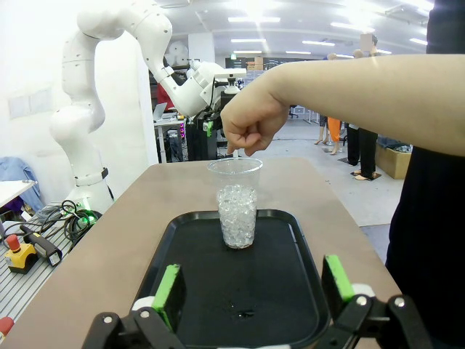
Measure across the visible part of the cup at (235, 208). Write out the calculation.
True size ≈ 15.2 cm
Opposite edges: (235, 158), (235, 248)
Size in the image = 248 - 158 = 90 px
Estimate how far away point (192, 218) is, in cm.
54.7
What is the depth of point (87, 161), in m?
0.766
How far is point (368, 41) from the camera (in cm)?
240.2
